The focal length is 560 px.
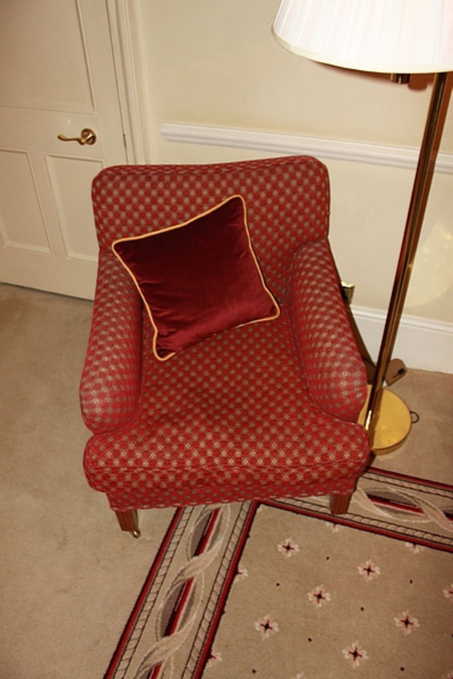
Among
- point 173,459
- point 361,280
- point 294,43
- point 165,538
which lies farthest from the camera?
point 361,280

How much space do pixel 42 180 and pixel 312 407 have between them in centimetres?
160

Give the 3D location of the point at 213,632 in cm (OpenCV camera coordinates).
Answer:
(-4, 86, 166)

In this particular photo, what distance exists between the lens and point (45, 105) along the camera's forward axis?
7.25 ft

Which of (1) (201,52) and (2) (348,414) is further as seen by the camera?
(1) (201,52)

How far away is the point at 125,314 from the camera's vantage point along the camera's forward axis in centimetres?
175

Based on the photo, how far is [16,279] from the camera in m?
2.90

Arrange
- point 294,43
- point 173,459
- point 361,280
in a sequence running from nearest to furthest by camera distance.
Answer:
1. point 294,43
2. point 173,459
3. point 361,280

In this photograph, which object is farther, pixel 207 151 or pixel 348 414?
pixel 207 151

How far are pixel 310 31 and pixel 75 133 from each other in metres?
1.47

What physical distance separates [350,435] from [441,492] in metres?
0.64

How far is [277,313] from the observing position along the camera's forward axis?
6.27 feet

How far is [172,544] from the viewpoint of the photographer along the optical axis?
1.87m

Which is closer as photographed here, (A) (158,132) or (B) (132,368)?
(B) (132,368)

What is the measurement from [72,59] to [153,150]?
0.43 meters

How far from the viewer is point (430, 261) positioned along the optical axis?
2182 millimetres

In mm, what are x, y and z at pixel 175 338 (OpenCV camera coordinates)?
(-162, -3, 1772)

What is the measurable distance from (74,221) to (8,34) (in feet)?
2.52

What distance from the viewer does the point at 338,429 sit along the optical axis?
159cm

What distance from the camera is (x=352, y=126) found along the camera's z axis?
1.97 meters

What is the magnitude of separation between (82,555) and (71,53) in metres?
1.77

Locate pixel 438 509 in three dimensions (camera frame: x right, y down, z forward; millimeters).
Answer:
(732, 587, 1945)

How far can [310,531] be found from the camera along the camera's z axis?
1889mm
